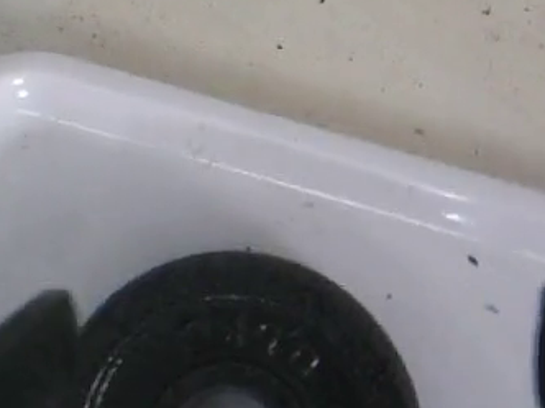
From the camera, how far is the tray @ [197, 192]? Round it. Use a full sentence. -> The z-distance from the camera to the tray @ [197, 192] is 22 cm.
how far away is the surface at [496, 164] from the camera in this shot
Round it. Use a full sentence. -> From the viewpoint of this photo, the surface at [496, 164] is 22 cm away.
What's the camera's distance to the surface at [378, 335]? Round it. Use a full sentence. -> The picture puts the surface at [378, 335] at a depth of 20 cm.
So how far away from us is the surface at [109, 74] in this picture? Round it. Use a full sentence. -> Relative to the camera, the surface at [109, 74] sits at a depth of 22 cm.
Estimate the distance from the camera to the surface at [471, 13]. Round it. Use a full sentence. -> In this image, the depth of the surface at [471, 13] is roughly 22 cm.
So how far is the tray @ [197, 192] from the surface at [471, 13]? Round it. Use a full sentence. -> The Euclidean distance from the tray @ [197, 192] to the surface at [471, 13] measures 9 cm.
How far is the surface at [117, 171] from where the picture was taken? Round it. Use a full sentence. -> Relative to the camera, the surface at [117, 171] sits at a depth of 22 cm.
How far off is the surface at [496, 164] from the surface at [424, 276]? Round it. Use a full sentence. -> The real-world distance between the surface at [424, 276] and the surface at [496, 164] is approximately 4 cm.
